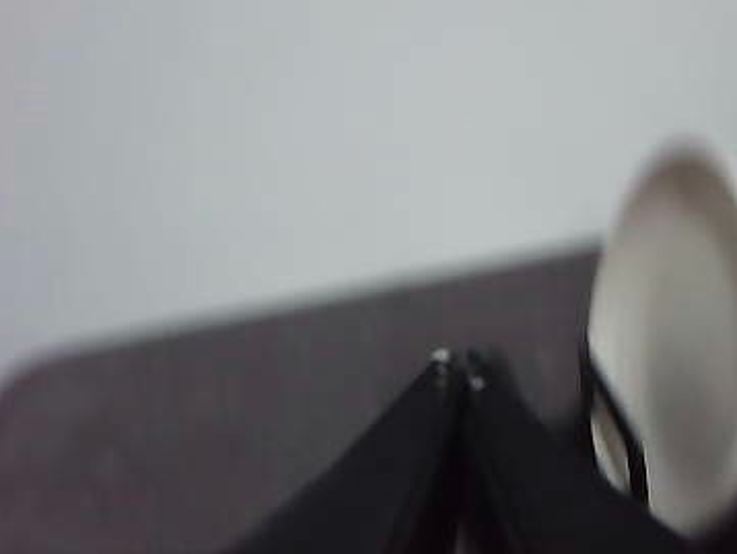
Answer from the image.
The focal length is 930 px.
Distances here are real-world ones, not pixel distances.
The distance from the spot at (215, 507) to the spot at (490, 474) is 0.514 m.
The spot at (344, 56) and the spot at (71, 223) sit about 0.264 m from each other.
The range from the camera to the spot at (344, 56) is 0.744 m.
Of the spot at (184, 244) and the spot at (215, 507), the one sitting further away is the spot at (184, 244).
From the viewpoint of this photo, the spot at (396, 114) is 0.766 m away.
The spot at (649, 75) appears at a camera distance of 0.757 m.
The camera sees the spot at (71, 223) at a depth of 0.796 m.
